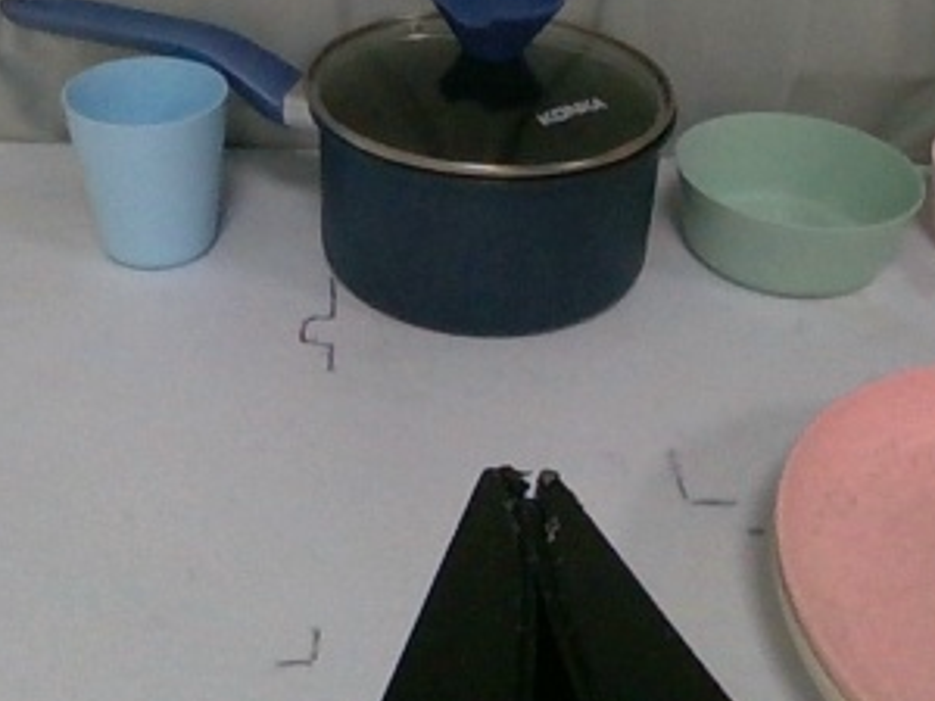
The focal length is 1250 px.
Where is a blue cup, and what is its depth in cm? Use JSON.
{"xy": [172, 154], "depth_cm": 56.2}
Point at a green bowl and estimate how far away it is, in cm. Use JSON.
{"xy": [796, 228], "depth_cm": 56.3}
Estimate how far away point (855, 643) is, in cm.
39.2
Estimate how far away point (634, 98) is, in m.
0.56
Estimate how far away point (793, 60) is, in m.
0.65
